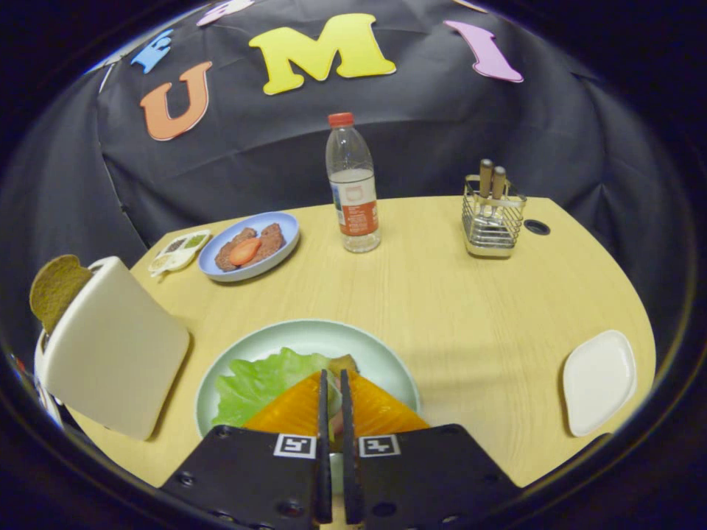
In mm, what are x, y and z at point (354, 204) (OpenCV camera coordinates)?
(2, -98, 323)

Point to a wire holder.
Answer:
(492, 219)

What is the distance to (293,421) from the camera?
80mm

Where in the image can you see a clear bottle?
[352,187]

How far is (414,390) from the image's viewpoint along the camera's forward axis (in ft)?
0.496

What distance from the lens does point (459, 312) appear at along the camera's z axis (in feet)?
0.811

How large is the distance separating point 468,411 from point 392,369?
87 millimetres

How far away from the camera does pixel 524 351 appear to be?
0.180m

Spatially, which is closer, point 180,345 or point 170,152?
point 180,345

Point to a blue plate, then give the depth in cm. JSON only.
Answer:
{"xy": [283, 224], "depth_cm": 47.4}

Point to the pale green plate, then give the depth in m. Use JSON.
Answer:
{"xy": [302, 335], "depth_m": 0.238}

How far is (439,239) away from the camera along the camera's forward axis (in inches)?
14.95

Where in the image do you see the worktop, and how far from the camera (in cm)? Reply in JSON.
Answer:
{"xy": [450, 309], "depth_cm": 25.4}

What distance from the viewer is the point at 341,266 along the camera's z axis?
0.361 metres

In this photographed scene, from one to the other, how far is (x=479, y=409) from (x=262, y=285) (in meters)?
0.341

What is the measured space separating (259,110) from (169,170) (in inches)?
15.70

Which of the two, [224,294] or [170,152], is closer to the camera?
[224,294]

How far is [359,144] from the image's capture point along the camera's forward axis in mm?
276

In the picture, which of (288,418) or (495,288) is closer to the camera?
(288,418)

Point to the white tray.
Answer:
(598, 380)

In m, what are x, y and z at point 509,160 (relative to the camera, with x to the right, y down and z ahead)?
(0.485, -0.367, 0.531)

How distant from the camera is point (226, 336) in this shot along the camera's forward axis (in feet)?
0.865

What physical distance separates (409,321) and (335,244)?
22.4 cm
